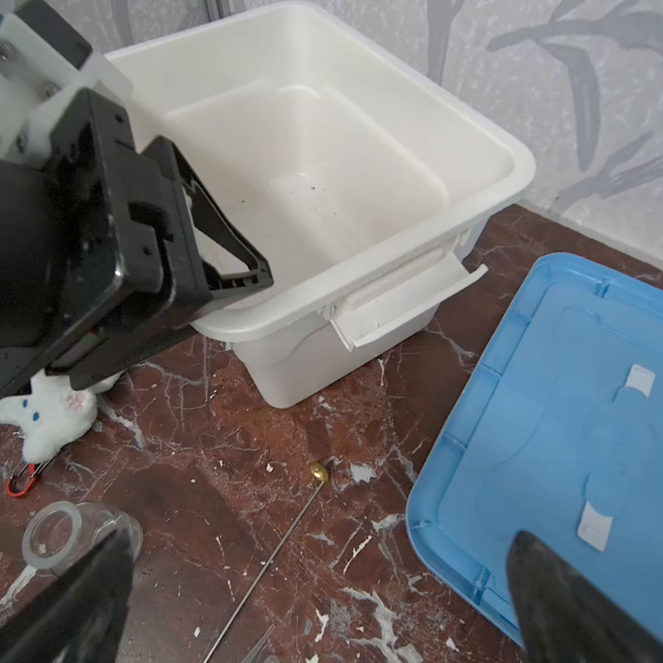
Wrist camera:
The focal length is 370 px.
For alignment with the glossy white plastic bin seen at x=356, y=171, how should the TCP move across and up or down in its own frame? Right by 1.9 in, then up by 2.1 in.
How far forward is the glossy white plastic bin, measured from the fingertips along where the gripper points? 14.2 in.
